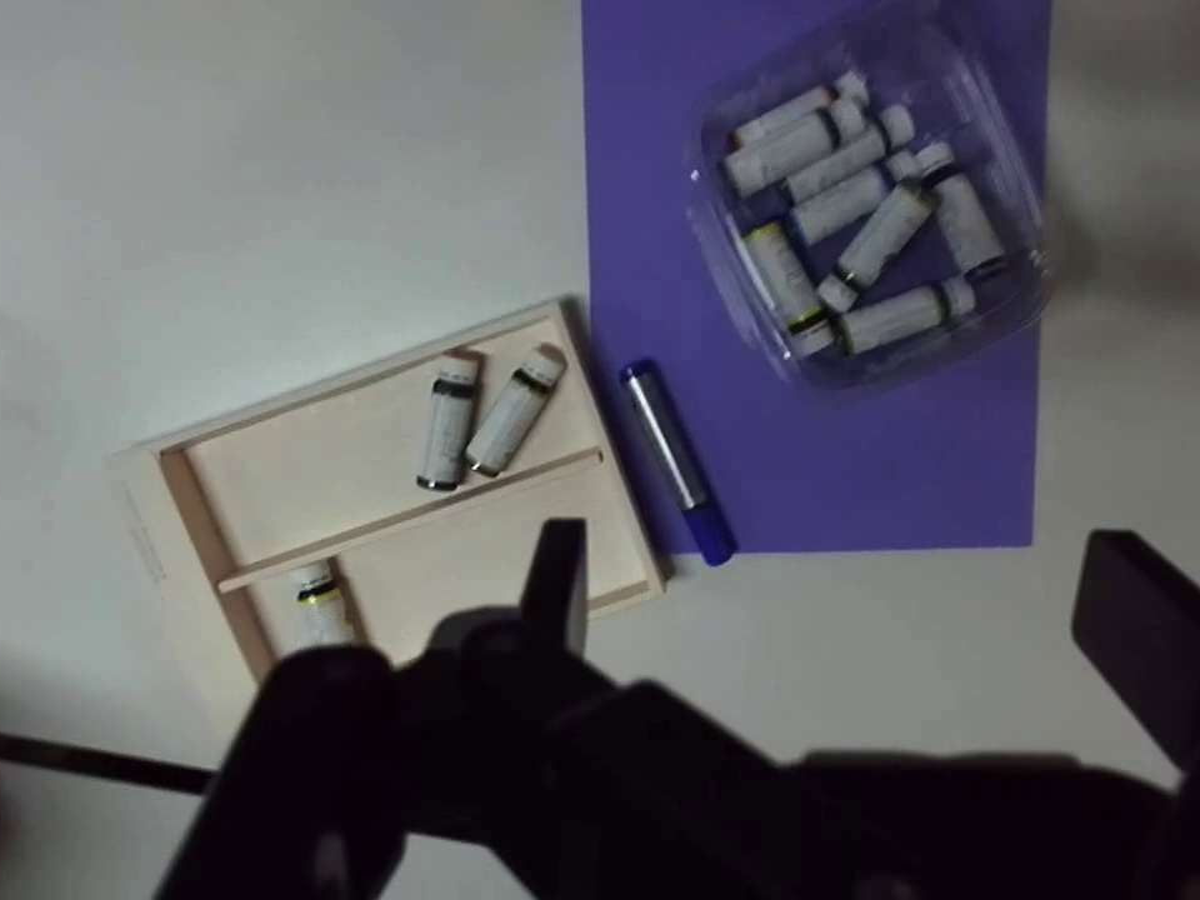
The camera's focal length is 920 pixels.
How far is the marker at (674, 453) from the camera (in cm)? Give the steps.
Physical size ≈ 12.8 cm
Opposite edges: (634, 362), (723, 562)
Apparent size = √((723 − 634)² + (562 − 362)²) = 219 px
Depth = focal length × physical size ÷ apparent size = 920 × 12.8 ÷ 219 = 53.8 cm
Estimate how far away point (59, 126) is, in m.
0.530
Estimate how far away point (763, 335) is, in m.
0.529
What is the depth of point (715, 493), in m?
0.546
